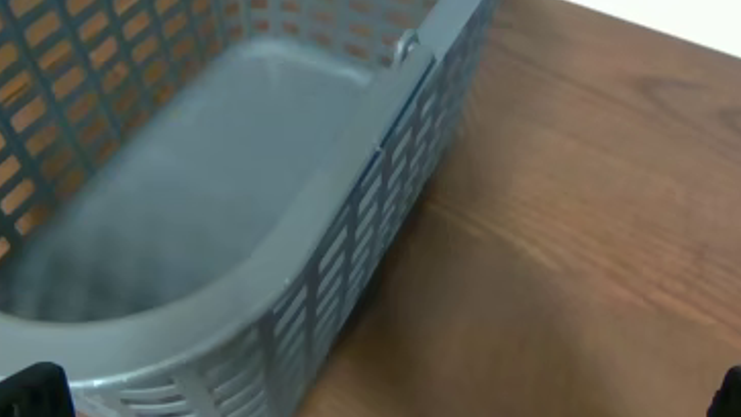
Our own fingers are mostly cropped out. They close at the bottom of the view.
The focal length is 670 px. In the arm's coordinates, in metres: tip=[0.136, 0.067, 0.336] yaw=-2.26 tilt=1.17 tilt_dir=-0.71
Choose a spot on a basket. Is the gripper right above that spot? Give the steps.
Basket: at (107, 37)
Spot straight below the gripper: below the picture
Error right in the picture ≈ -0.190 m
Error up in the picture ≈ 0.346 m
Picture right, in the arm's axes = (cos(yaw), sin(yaw)) = (cos(-2.26), sin(-2.26)) = (-0.636, -0.772)
Picture up, in the arm's axes = (-sin(yaw), cos(yaw)) = (0.772, -0.636)
Move = error right × picture right + error up × picture up = -0.190 × (-0.636, -0.772) + 0.346 × (0.772, -0.636) = (0.388, -0.073) m
Goal = tip + move = (0.136, 0.067) + (0.388, -0.073) = (0.524, -0.006) m
Distance to move = √(0.388² + (-0.073)²) = 0.395 m
Lined up (within 0.02 m)? 0.395 ≥ 0.02, so no
